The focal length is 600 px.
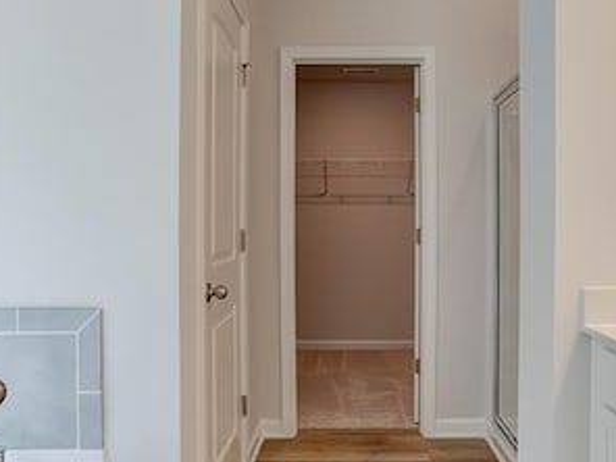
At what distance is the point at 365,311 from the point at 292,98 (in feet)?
9.14

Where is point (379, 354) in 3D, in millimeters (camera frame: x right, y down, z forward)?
(639, 1076, 5176)

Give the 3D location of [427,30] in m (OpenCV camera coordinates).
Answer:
(0.63, -1.05, 3.07)

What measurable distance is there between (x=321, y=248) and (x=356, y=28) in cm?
266

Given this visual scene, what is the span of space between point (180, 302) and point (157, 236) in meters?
0.19

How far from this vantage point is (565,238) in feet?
5.16

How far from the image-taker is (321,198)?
213 inches

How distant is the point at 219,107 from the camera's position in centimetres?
216

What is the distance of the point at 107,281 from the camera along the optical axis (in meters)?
1.64

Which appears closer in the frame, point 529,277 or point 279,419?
point 529,277

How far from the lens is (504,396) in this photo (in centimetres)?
287

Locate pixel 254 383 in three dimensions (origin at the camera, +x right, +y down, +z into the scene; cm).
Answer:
(-26, 77, 306)

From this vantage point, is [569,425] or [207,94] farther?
[207,94]

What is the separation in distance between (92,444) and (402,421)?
6.76ft

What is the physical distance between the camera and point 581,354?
157 cm

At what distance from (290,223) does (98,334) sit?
1.57m

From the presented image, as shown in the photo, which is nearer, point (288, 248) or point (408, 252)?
point (288, 248)

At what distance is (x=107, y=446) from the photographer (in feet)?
5.45

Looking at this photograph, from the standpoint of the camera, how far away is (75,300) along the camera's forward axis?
1.66 meters

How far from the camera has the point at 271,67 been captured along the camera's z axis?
311 centimetres

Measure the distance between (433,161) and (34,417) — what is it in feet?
7.03

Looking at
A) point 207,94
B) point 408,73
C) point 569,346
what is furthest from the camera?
point 408,73

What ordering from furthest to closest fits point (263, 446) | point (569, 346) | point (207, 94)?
1. point (263, 446)
2. point (207, 94)
3. point (569, 346)
